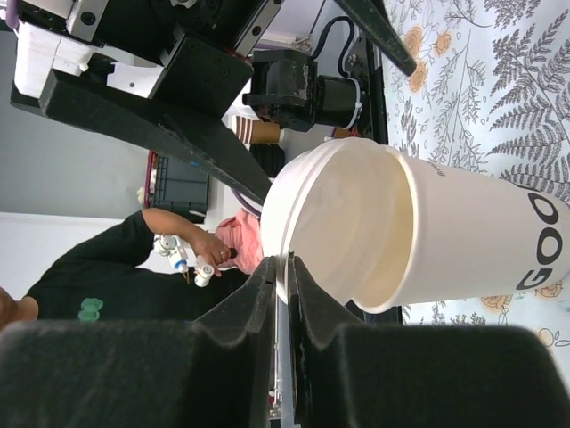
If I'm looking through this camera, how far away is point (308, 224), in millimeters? roughly 157 mm
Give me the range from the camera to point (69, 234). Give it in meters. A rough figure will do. roughly 2.22 m
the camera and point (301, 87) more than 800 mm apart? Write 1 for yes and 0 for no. 0
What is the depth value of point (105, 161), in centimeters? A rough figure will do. roughly 243 cm
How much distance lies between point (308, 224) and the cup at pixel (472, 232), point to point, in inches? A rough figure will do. roughly 3 in
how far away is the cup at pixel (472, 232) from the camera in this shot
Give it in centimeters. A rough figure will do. roughly 16 cm
